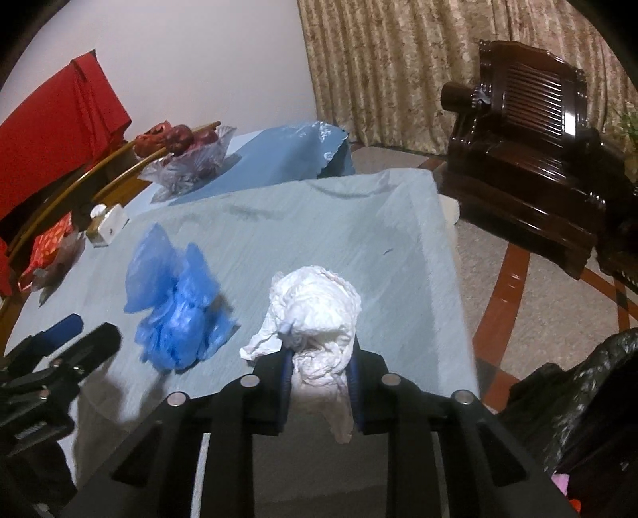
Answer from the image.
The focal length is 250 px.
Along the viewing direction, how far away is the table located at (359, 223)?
23.2 cm.
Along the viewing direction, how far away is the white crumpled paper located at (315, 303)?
10.1 cm.
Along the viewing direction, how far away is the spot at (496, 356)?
55.0 cm.
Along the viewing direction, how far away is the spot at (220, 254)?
25.0 cm.
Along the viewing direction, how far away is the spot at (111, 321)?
21.8 cm.
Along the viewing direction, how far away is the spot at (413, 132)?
161.0 cm.
